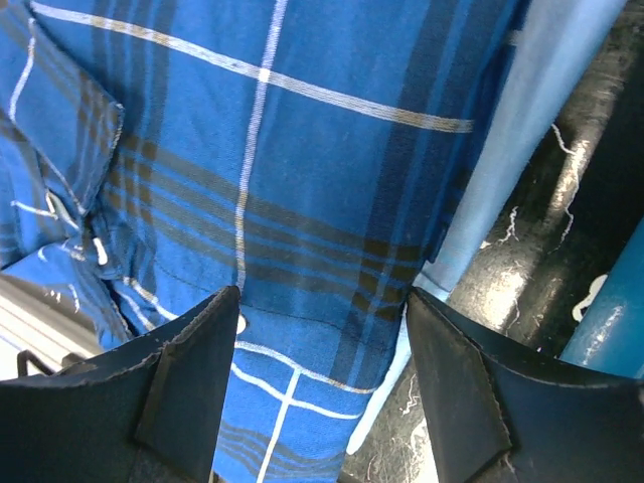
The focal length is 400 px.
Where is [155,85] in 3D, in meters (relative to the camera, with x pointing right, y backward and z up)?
(-0.061, -0.139, 0.057)

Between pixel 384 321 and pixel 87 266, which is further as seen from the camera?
pixel 87 266

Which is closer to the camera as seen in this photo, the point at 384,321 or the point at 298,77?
the point at 298,77

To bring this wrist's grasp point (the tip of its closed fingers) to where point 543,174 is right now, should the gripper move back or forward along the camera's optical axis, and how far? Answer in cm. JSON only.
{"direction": "forward", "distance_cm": 2.4}

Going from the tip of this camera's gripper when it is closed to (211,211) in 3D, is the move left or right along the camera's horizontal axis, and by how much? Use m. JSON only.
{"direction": "left", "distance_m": 0.040}

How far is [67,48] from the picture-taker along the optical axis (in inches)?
6.14

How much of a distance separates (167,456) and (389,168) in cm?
8.9

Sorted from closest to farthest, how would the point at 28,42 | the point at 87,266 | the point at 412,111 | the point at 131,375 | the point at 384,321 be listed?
the point at 131,375 → the point at 412,111 → the point at 384,321 → the point at 28,42 → the point at 87,266

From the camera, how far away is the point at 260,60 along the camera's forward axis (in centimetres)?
11.9

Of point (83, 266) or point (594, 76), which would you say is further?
point (83, 266)

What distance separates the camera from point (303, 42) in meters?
0.112

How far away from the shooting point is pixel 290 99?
0.118 meters

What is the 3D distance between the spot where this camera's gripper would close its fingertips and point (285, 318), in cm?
1.7

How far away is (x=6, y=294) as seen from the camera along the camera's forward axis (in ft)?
1.435

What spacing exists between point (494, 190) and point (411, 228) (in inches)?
1.53

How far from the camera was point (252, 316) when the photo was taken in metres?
0.157

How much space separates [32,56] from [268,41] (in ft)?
0.400

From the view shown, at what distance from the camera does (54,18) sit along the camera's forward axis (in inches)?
6.13

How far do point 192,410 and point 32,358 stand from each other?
0.383m

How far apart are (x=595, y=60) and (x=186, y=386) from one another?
0.185 meters

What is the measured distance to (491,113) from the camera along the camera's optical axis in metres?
0.115

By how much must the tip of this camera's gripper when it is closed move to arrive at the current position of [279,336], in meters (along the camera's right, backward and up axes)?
(-0.017, -0.008, -0.017)

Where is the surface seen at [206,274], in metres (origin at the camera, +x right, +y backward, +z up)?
(-0.047, -0.155, -0.011)

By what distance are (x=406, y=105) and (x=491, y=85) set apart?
1.03 inches

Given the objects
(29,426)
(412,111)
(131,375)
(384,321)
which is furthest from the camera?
(384,321)

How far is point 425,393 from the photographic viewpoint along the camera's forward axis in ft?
0.404

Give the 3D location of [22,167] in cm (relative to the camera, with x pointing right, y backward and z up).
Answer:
(-16.4, -21.1, 4.2)
